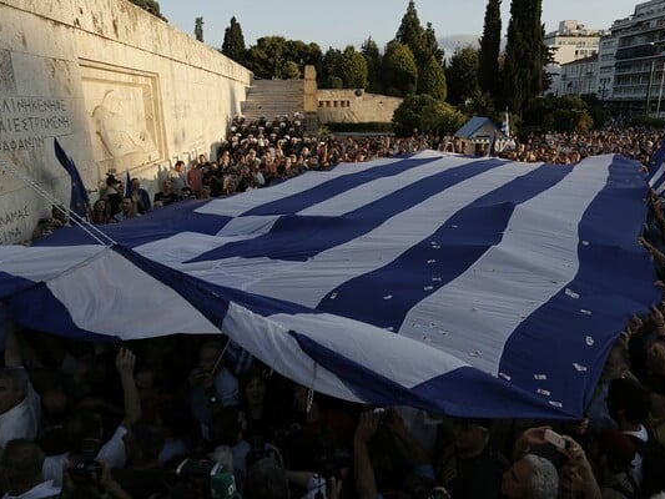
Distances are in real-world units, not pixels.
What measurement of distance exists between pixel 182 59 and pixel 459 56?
32.5 m

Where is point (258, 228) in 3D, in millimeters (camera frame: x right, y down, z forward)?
(-571, -160, 4253)

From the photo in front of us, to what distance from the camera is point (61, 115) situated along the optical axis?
606 centimetres

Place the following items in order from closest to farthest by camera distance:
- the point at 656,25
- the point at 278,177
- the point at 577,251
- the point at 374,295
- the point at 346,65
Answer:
the point at 374,295 → the point at 577,251 → the point at 278,177 → the point at 346,65 → the point at 656,25

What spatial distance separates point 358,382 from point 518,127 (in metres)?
27.2

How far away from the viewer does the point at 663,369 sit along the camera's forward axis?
2.59 metres

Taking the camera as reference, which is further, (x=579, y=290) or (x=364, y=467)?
(x=579, y=290)

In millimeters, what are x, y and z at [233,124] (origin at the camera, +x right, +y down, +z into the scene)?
(-3457, -4406, 19233)

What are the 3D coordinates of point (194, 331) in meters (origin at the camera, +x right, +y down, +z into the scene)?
(-0.59, 0.35, 2.34)

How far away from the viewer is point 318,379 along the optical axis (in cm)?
203

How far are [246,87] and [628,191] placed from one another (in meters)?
19.7

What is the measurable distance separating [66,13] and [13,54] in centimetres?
144

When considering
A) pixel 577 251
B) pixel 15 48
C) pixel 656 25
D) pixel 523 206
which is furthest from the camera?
pixel 656 25

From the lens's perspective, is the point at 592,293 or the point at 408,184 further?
the point at 408,184

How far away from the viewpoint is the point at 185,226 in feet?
14.4

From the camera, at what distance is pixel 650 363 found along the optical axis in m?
2.67

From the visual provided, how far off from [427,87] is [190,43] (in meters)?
25.1

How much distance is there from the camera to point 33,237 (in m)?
5.39

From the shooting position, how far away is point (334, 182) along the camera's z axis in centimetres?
622

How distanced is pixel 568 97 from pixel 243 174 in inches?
924

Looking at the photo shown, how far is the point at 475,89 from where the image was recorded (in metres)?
35.2

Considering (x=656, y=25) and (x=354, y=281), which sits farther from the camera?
(x=656, y=25)

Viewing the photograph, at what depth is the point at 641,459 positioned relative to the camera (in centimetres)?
214
